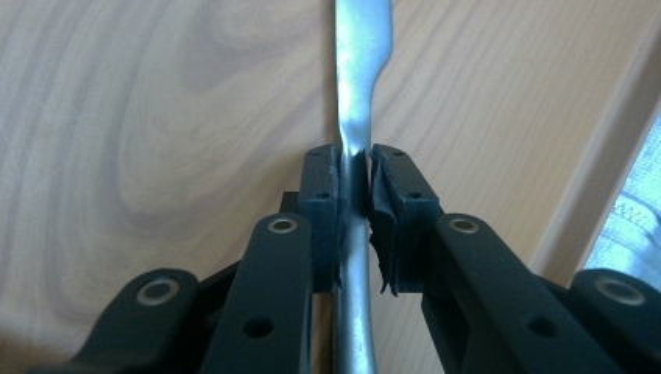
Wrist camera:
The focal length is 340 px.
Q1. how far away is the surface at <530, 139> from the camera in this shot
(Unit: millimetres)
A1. 132

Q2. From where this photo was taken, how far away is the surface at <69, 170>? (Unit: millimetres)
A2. 92

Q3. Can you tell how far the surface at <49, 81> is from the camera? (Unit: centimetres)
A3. 9.0

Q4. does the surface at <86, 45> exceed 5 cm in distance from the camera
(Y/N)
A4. Y

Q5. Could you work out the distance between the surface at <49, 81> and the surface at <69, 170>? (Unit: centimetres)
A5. 2.4

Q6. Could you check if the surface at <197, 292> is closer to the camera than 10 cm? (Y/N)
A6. Y

